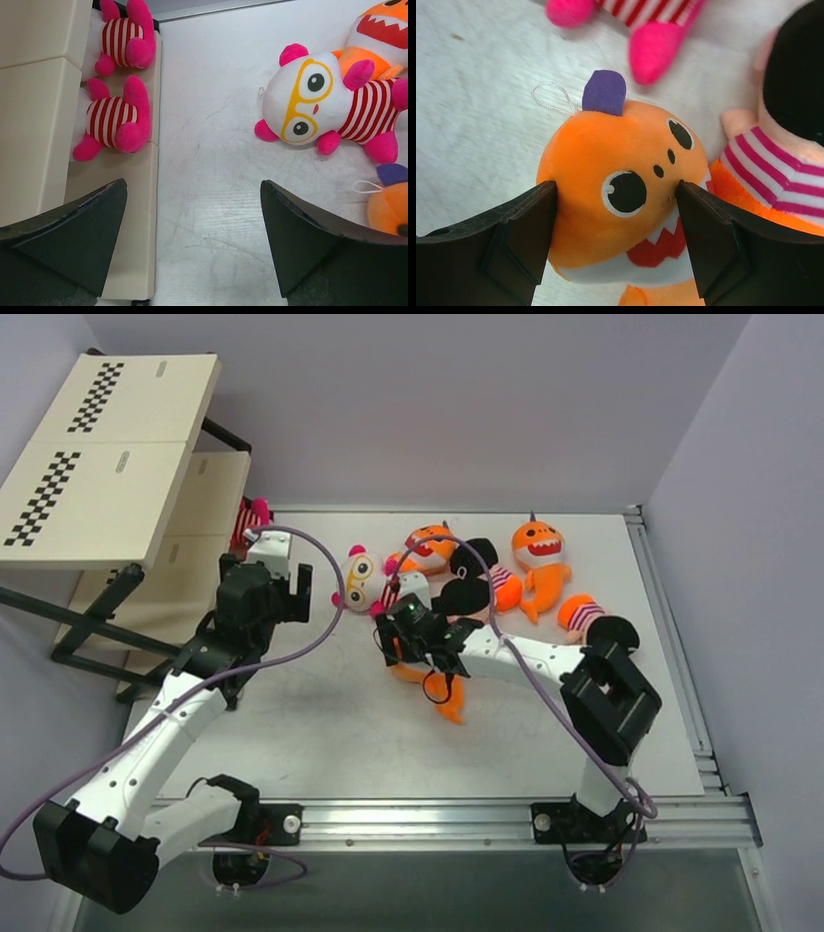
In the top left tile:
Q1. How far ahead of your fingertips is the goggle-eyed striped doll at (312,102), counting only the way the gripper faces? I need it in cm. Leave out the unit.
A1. 17.3

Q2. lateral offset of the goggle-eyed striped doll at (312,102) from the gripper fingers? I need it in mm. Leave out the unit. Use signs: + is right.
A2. +141

